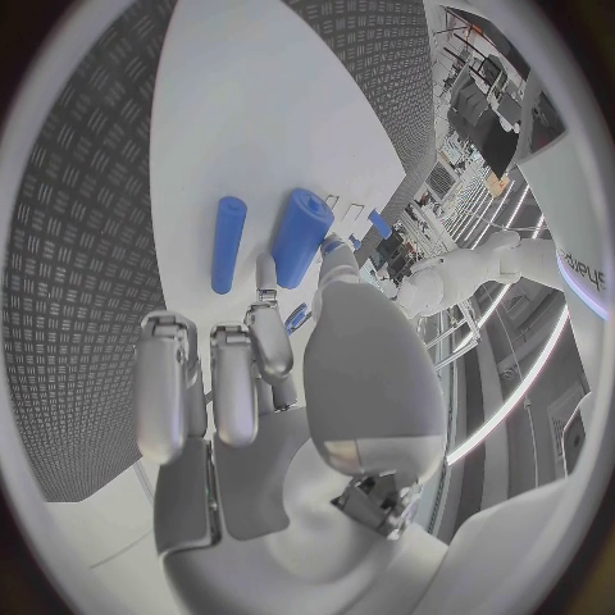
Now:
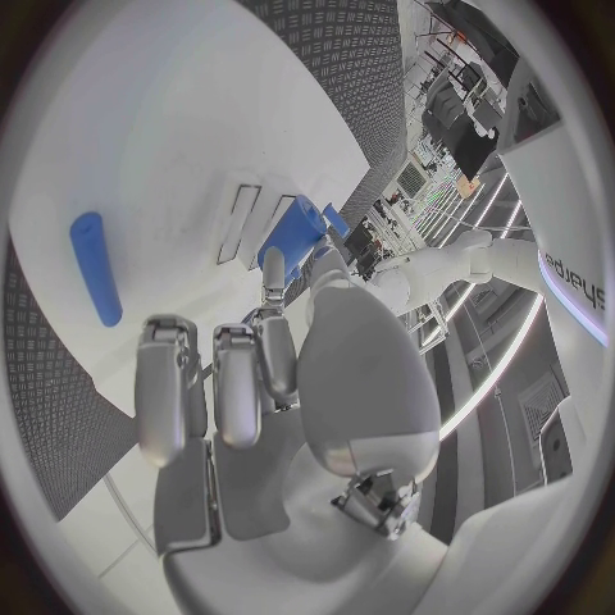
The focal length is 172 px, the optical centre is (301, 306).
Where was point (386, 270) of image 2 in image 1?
[421, 271]
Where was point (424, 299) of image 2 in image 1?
[455, 299]
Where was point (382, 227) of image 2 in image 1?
[413, 229]
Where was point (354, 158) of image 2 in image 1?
[395, 168]
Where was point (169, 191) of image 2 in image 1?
[279, 192]
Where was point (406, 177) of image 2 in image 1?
[435, 177]
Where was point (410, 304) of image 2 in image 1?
[442, 305]
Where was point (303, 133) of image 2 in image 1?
[364, 154]
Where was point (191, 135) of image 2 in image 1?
[301, 152]
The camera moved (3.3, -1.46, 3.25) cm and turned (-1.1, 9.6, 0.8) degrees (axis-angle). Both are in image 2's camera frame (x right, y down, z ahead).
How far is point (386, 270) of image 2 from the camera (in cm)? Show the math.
Same point in image 1: (421, 271)
Lens distortion: too large to triangulate
Depth by eye ~ 34.1 cm
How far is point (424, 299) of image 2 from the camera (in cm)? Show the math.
Same point in image 1: (455, 299)
Lens distortion: too large to triangulate
Depth by eye ~ 34.2 cm
